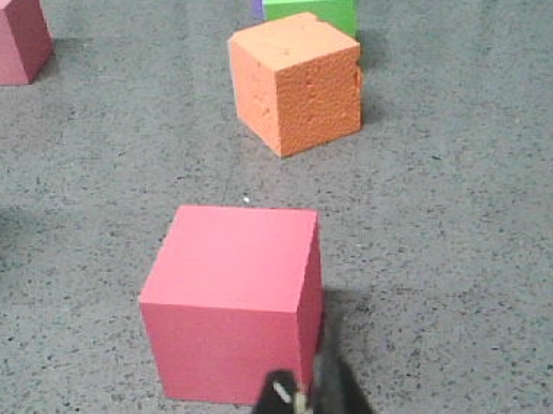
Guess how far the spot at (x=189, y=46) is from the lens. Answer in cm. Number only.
58.7
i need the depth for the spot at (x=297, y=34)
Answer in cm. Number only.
44.8
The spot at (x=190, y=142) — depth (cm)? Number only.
47.1
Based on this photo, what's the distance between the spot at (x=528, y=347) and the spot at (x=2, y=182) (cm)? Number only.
32.2
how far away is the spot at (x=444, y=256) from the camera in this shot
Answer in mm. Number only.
367
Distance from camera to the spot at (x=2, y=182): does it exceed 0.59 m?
No
